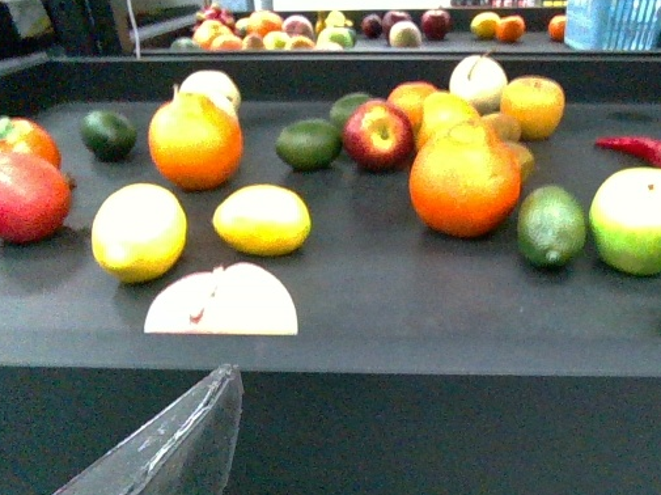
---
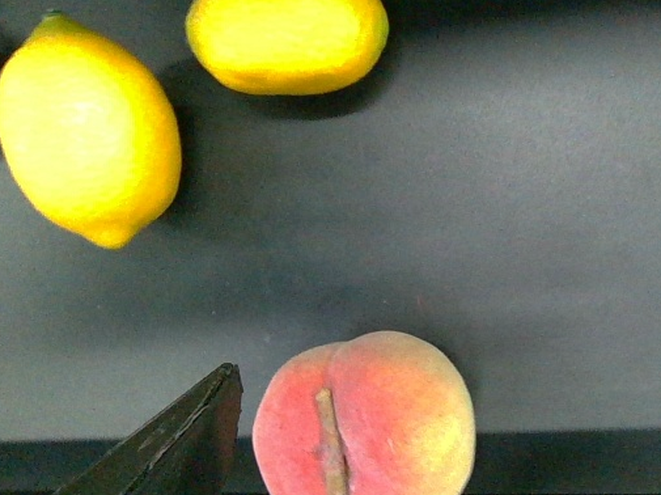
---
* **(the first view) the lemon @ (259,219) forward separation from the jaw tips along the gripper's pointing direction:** 0.31 meters
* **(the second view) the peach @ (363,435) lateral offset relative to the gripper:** left 0.02 meters
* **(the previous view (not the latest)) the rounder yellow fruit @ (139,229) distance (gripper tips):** 0.36 meters
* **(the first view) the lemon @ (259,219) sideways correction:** left 0.13 meters
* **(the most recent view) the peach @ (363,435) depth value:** 0.17 meters
